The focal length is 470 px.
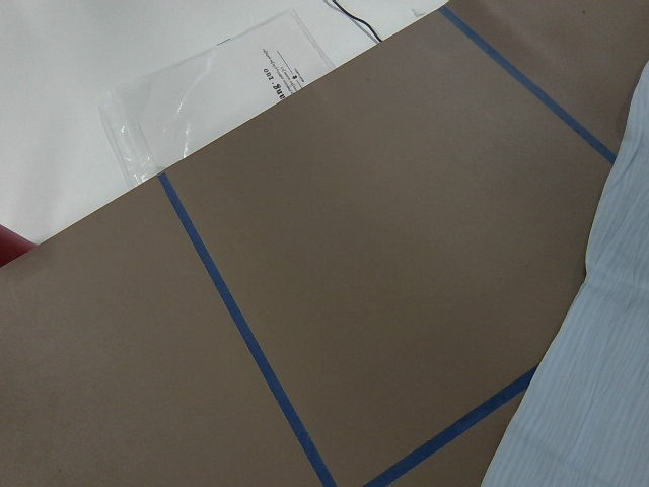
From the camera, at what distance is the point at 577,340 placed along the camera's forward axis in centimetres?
41.0

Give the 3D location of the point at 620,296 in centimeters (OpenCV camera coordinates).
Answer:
(26.2, 4.5, 41.8)

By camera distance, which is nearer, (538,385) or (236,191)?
(538,385)

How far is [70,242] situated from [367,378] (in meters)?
0.364

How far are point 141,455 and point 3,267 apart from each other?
0.908ft

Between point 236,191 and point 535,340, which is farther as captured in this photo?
point 236,191

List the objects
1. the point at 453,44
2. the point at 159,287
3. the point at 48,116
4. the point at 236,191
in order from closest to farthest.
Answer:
the point at 159,287 → the point at 236,191 → the point at 453,44 → the point at 48,116

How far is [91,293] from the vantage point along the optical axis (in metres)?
0.503

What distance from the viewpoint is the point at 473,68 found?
0.545 m

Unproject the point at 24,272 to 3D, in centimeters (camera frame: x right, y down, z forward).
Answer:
(-33.5, 2.9, 52.5)

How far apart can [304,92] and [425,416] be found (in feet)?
1.262

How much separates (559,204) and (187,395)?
1.328 ft

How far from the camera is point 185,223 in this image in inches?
20.49

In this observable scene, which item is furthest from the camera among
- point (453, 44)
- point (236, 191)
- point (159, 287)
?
point (453, 44)

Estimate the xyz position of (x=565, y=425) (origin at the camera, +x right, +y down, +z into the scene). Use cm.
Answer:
(19.7, 14.7, 38.6)

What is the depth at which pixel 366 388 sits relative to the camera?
424 mm

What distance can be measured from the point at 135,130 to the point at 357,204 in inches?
16.29

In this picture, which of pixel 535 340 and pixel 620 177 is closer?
pixel 535 340

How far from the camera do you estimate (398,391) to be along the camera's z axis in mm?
419

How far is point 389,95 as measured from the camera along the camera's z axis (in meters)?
0.548

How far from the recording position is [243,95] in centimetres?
71.4

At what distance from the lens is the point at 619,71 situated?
0.515m

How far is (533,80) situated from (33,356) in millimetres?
612
